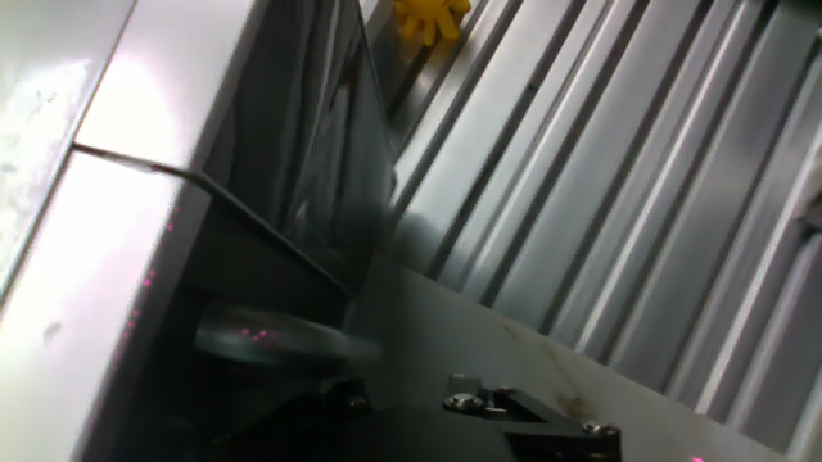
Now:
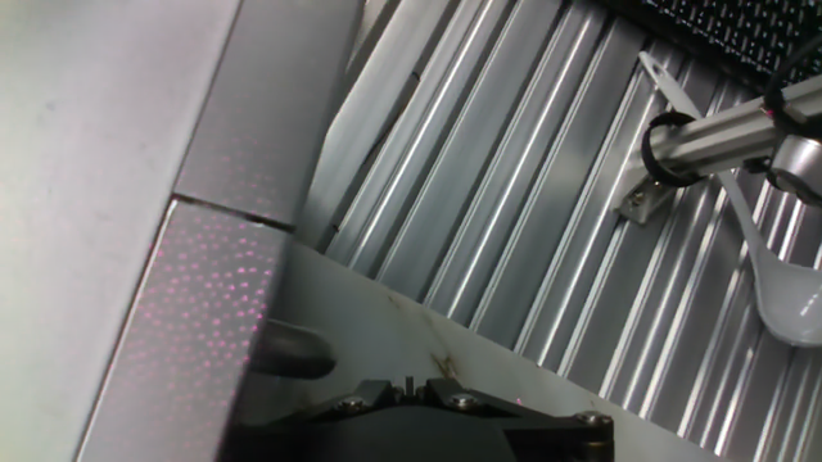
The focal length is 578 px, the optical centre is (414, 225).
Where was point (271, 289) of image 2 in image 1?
[166, 242]
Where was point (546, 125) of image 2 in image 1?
[695, 126]
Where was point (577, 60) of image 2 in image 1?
[731, 50]
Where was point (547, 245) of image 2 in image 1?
[705, 266]
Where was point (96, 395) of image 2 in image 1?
out of view
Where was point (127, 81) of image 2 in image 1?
[44, 42]
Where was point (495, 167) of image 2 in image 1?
[630, 178]
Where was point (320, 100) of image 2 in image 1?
[226, 41]
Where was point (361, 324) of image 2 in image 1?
[477, 354]
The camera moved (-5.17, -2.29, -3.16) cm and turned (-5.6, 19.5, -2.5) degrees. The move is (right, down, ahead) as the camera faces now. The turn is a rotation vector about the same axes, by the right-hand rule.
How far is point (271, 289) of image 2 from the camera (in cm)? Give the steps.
In image 1: (166, 242)
Lens distortion: small
With the camera's turn undone = (166, 242) rotated by (5.6, -19.5, 2.5) degrees = (-121, 163)
Parallax in x = -121 - 271 = -392 px
Pixels from centre = -121 - 414 = -535 px
Depth = (focal length * move right - pixels from centre * move ahead) / parallax = (578 * (-5.17) - (-535) * (-3.16)) / (-392) = (-2988.26 - 1690.6) / (-392) = -4678.86 / (-392) = 11.9 cm
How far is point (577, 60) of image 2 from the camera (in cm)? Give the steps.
In image 1: (731, 50)
Lens distortion: small
With the camera's turn undone = (731, 50) rotated by (5.6, -19.5, 2.5) degrees = (521, 19)
Parallax in x = 521 - 577 = -56 px
Pixels from centre = 521 - 414 = 107 px
Depth = (focal length * move right - pixels from centre * move ahead) / parallax = (578 * (-5.17) - 107 * (-3.16)) / (-56) = (-2988.26 - (-338.12)) / (-56) = -2650.14 / (-56) = 47.3 cm
